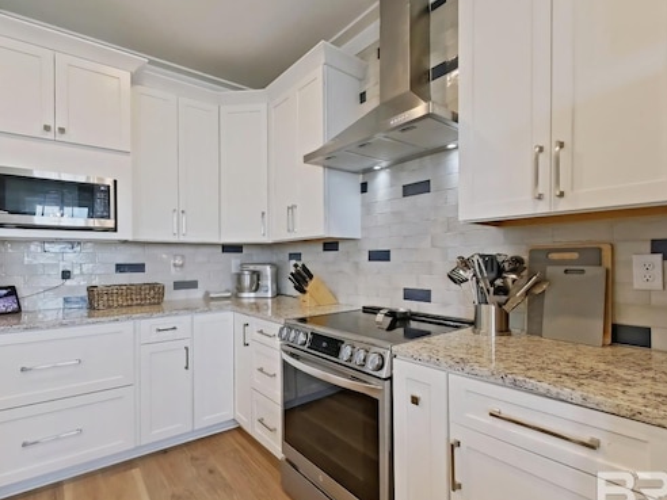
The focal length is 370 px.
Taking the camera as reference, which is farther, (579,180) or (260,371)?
(260,371)

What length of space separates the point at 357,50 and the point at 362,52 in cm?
5

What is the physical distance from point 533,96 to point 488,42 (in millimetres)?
309

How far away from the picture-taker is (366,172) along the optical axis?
2.48m

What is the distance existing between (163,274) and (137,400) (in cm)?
103

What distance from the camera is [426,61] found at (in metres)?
2.04

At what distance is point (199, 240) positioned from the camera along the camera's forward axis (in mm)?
2815

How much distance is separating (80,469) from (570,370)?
255 cm

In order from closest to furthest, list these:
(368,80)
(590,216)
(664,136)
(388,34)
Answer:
(664,136) < (590,216) < (388,34) < (368,80)

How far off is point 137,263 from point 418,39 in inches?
96.6

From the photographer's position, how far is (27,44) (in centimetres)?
213

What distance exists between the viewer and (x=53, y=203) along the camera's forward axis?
7.26 feet

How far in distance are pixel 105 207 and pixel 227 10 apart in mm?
1437

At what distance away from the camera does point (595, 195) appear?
3.86 ft

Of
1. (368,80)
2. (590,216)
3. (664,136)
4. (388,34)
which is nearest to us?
(664,136)

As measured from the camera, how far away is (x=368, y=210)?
2470mm

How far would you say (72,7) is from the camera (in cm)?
228

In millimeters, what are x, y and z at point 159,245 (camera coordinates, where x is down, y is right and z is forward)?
(-29, -1380, 2960)

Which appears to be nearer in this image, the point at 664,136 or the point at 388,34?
the point at 664,136

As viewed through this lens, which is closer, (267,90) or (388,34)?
(388,34)

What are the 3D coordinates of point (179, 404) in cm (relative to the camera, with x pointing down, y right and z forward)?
(101, -100, 240)

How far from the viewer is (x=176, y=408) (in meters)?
2.39

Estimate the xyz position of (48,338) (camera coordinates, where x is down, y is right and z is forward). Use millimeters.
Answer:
(474, -1526, 1988)
